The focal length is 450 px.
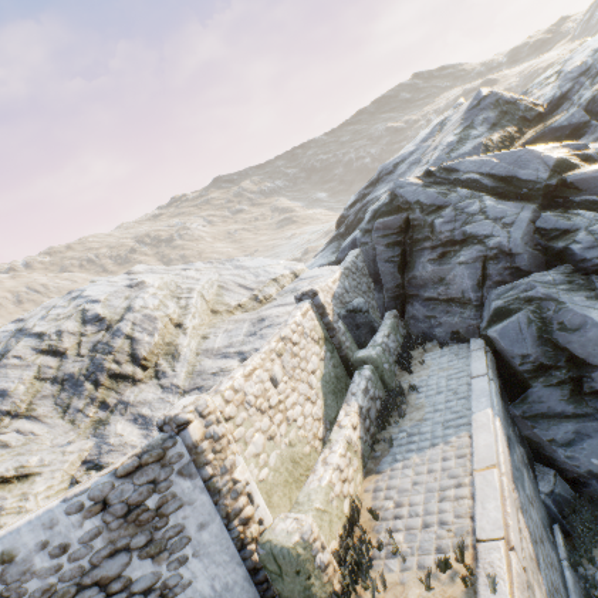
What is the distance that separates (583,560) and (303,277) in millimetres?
12246

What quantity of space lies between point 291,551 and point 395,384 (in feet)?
21.1

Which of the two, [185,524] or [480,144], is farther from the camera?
[480,144]

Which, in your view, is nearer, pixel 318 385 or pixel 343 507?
pixel 343 507

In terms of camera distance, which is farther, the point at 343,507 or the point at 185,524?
the point at 343,507

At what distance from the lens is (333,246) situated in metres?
25.7

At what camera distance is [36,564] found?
21.1ft

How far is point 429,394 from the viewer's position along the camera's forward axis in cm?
1111

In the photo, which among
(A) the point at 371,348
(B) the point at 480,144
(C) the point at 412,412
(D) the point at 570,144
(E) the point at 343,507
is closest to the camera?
(E) the point at 343,507

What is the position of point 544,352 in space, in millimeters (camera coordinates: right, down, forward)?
(5584, 1159, 10887)

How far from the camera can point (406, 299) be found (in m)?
15.5

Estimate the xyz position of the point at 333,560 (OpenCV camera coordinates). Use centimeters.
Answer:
(46, 364, 693)

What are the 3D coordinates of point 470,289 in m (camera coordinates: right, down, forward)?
(4.56, -0.33, 12.41)

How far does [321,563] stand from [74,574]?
339cm

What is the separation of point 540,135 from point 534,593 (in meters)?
16.2

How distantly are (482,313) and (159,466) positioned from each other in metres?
8.93

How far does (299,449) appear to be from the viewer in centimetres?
916

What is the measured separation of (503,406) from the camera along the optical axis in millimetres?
10680

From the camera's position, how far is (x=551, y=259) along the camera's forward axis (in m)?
11.9

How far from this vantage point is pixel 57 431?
1190 centimetres

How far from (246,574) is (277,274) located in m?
14.4

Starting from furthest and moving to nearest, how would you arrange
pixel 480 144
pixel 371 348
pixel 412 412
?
pixel 480 144 → pixel 371 348 → pixel 412 412

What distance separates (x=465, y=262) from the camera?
1236 cm
